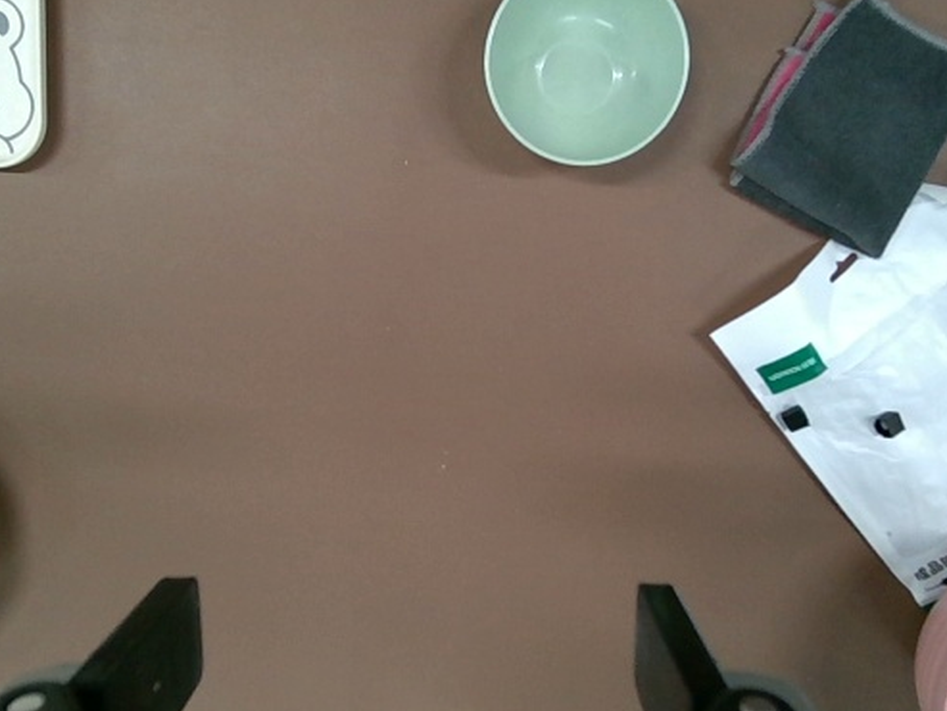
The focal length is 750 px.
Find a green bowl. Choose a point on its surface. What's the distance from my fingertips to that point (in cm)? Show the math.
Where the fingertips would meet: pixel (424, 600), depth ≈ 16.4 cm
Green bowl: pixel (586, 43), depth ≈ 47.7 cm
Ahead = object depth - fingertip depth = 47.7 - 16.4 = 31.3 cm
Right of the fingertips ≈ 8.4 cm
Down from the fingertips ≈ -24.4 cm
Straight-line distance = √(ahead² + right² + down²) = √(31.3² + 8.4² + (-24.4)²) = 40.6 cm
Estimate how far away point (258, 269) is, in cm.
51.5
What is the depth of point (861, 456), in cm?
52.9
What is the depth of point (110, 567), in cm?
55.3
